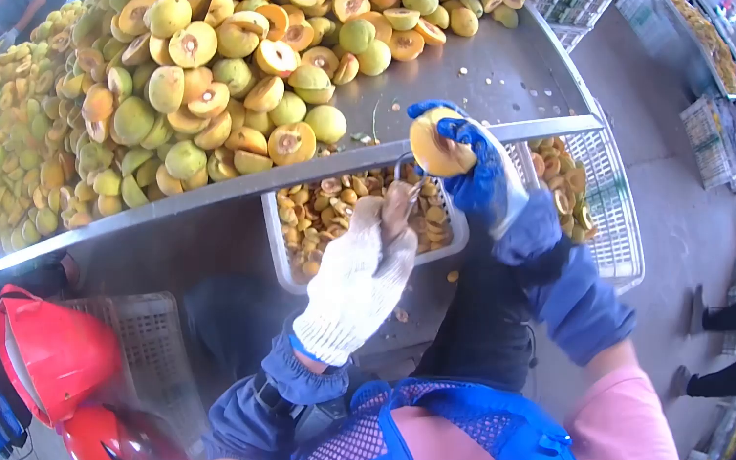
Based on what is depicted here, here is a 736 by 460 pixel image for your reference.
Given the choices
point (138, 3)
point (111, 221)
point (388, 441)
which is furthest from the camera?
point (111, 221)

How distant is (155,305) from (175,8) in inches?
28.96

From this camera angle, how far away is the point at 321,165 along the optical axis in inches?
14.41

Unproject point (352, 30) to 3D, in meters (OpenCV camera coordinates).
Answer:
(-0.016, -0.298, 0.381)

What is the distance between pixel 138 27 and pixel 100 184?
24.7 centimetres

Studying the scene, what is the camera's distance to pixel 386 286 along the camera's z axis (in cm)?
23.6

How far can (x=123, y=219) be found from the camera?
347mm

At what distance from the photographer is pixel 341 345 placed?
232 mm

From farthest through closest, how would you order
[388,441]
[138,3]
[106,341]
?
[106,341], [138,3], [388,441]

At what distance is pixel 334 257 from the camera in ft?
0.826

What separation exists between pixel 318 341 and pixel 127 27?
46.6 cm

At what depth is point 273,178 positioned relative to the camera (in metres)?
0.362

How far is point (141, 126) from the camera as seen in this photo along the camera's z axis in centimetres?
29.7

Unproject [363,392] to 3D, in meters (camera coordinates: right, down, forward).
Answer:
(-0.002, 0.220, 0.366)

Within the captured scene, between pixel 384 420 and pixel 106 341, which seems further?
pixel 106 341

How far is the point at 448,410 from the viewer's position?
240 mm

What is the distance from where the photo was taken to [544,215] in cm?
24.3

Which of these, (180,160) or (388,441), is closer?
(388,441)

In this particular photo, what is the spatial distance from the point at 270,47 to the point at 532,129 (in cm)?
39.7

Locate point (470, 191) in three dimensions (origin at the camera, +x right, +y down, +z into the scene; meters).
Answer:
(0.102, -0.037, 0.285)

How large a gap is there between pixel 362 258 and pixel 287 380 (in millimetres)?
124

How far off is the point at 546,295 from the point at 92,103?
2.066ft
